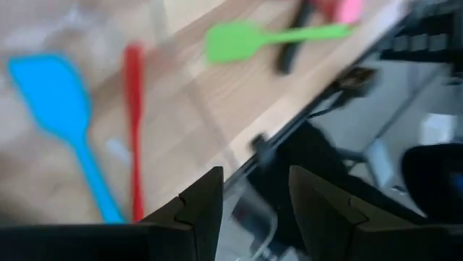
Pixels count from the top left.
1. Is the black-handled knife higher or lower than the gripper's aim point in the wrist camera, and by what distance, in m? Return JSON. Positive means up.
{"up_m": 0.053}
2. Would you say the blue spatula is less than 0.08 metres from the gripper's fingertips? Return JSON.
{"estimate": false}
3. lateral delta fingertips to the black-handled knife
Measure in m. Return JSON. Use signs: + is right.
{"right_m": 0.060}
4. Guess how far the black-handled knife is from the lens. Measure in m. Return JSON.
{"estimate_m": 0.289}
